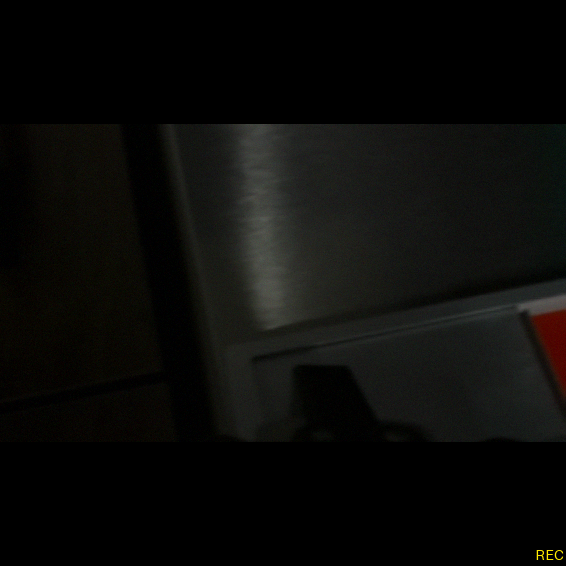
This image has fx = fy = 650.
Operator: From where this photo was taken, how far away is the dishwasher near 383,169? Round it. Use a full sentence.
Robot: From where the picture was taken, the dishwasher near 383,169 is about 23 cm away.
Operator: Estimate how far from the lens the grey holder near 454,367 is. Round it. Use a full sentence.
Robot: The grey holder near 454,367 has a depth from the camera of 19 cm.
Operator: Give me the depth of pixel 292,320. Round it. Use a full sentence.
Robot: The range from the camera to pixel 292,320 is 20 cm.
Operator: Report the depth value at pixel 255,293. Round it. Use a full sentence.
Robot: The scene depth at pixel 255,293 is 20 cm.
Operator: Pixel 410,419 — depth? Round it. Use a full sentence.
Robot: From the lens, pixel 410,419 is about 18 cm away.
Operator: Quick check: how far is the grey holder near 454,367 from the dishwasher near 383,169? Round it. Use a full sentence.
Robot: The vector from the grey holder near 454,367 to the dishwasher near 383,169 has a length of 7 cm.
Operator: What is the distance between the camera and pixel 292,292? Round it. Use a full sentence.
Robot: In camera coordinates, pixel 292,292 has a depth of 20 cm.
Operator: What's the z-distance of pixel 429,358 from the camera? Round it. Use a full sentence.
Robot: The picture puts pixel 429,358 at a depth of 19 cm.
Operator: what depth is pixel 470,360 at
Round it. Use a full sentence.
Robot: The picture puts pixel 470,360 at a depth of 19 cm.
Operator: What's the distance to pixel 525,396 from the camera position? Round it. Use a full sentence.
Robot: Pixel 525,396 appears at a camera distance of 19 cm.
